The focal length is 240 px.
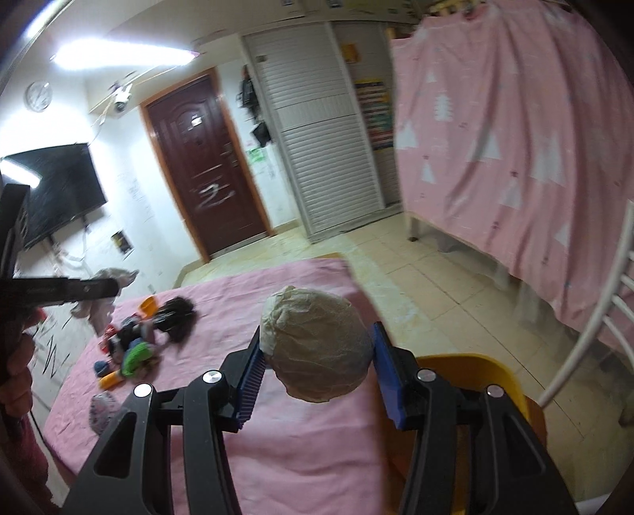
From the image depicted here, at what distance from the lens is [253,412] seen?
17.2cm

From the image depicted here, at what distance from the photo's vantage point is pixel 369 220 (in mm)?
2219

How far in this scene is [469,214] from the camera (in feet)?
3.508

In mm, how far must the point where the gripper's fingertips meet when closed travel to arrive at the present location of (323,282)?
173

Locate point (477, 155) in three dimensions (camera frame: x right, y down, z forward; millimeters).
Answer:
(767, -558, 891)

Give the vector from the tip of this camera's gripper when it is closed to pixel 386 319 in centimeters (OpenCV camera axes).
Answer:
(35.4, 21.4, 108.7)

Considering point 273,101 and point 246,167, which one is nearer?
point 273,101

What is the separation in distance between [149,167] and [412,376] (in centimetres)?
283.5

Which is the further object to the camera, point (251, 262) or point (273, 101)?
point (251, 262)

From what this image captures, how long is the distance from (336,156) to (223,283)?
183.4 cm

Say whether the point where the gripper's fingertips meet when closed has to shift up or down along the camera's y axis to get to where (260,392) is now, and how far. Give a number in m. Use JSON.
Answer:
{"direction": "down", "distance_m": 0.070}

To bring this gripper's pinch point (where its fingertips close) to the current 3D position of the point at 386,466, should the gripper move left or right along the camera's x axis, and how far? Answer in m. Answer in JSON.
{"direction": "right", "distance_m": 0.045}

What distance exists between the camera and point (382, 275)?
60.41 inches

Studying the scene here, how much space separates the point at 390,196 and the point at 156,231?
2452mm

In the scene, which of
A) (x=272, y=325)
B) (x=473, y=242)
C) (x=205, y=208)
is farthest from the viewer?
(x=205, y=208)

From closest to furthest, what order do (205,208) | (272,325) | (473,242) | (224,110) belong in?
(272,325) < (473,242) < (224,110) < (205,208)

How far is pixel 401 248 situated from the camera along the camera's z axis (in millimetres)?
1733

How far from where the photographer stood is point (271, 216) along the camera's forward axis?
8.585ft

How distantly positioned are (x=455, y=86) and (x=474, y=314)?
3.850ft

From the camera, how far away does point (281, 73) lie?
56.81 inches

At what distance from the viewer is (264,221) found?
259.1 centimetres

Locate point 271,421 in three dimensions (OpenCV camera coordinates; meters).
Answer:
(-0.037, 0.117, 0.160)

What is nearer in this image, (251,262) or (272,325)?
(272,325)

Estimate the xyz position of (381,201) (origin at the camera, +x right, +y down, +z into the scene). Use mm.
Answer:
(596, -659, 2183)

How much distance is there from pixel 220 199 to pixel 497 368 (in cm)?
266.3

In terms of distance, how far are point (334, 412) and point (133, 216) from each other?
244.3cm

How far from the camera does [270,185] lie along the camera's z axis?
243.4 cm
